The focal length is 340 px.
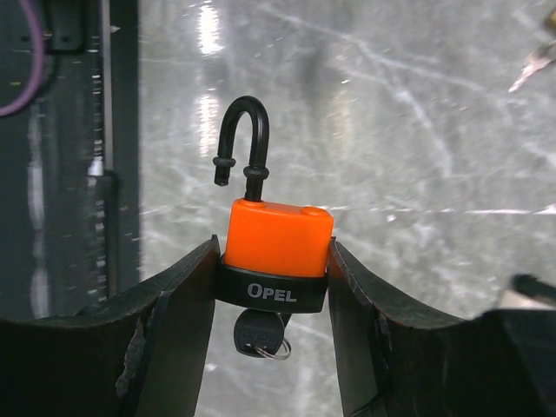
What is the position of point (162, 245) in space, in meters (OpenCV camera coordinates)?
(-0.126, 0.040, 0.352)

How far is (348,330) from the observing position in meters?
0.091

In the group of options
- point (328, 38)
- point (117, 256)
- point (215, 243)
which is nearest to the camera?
point (215, 243)

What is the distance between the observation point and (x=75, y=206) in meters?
0.348

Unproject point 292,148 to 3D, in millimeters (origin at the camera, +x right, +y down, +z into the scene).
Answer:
(8, -58, 341)

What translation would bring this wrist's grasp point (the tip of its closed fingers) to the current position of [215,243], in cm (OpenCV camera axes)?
(-2.3, -0.3, -0.7)

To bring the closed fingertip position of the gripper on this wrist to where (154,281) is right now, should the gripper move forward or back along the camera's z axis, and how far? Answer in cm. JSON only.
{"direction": "back", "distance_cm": 5.3}

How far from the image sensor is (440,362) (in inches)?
1.71

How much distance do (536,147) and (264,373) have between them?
359 millimetres

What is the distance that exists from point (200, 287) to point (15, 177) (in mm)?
345

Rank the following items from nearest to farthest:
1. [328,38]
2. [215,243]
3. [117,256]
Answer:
[215,243] → [328,38] → [117,256]

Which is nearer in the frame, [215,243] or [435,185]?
[215,243]

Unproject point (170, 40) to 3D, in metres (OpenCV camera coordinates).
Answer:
(-0.112, -0.165, 0.336)

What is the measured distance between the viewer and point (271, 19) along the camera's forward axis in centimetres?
33.2

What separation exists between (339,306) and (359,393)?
30 millimetres

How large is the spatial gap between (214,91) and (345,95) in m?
0.130

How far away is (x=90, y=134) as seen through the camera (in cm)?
34.4

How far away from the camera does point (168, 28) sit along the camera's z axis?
1.099 ft

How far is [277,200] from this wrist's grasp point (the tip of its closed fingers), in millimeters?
197

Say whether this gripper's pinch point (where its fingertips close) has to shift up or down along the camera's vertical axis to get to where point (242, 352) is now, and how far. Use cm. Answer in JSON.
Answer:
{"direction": "down", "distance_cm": 4.7}

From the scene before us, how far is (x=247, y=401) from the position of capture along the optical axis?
14.27 inches

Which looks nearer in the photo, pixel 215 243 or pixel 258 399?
pixel 215 243

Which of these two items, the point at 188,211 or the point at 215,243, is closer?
the point at 215,243

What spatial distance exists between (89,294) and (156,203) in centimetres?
12.1

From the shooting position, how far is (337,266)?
115mm

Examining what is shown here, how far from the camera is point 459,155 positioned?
33.7cm

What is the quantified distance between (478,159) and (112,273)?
39.2 centimetres
